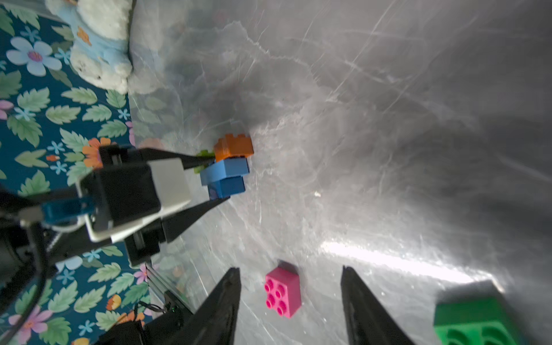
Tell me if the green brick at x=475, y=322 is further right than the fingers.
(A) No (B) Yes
B
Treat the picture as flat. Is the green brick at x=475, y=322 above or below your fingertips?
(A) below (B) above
A
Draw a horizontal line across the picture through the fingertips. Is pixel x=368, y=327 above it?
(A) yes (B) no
B
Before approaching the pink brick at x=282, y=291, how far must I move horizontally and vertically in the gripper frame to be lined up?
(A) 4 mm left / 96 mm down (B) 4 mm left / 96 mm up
A
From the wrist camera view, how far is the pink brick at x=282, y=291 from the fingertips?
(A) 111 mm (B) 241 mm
A
